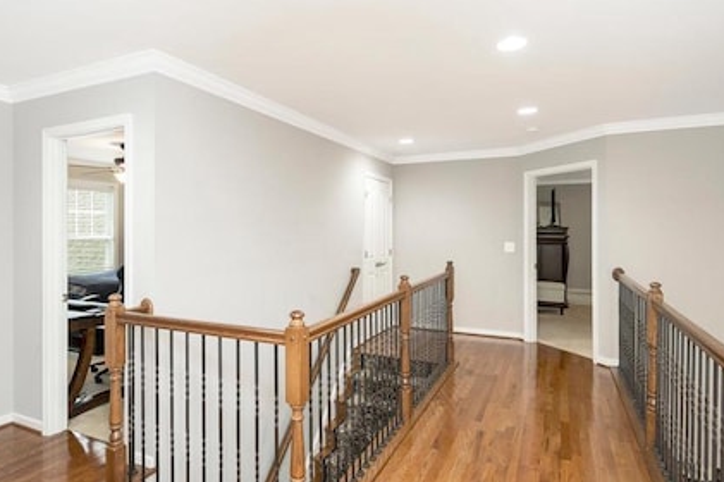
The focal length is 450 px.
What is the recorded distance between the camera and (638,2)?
7.57 feet

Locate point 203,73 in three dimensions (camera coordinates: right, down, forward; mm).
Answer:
(-1095, -1150, 3043)

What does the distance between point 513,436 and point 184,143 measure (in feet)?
9.95

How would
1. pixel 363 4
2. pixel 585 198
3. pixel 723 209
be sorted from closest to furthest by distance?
pixel 363 4 < pixel 723 209 < pixel 585 198

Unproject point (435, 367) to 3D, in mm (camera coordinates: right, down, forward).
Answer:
(713, 1251, 4513)

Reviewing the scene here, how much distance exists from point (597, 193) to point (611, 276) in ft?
2.92

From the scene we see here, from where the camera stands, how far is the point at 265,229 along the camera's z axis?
3836 millimetres

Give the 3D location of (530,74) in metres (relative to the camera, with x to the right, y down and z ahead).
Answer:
(1.18, -1.18, 3.30)

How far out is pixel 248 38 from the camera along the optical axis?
257cm

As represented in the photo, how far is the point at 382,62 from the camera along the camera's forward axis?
3.00 m

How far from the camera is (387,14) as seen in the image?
91.8 inches

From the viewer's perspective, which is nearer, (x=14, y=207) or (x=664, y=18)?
(x=664, y=18)

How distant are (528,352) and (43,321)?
4.97 m

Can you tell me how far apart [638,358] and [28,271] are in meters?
4.63

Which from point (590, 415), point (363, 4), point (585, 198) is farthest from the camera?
point (585, 198)

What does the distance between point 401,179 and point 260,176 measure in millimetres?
3329

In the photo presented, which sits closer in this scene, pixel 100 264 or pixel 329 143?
pixel 329 143

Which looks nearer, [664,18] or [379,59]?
[664,18]

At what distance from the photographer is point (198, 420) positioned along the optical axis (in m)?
3.05

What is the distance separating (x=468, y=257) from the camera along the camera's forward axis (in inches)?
251

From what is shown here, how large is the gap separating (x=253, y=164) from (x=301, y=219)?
91cm

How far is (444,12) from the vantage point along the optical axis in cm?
234

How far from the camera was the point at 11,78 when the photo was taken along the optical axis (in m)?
3.05
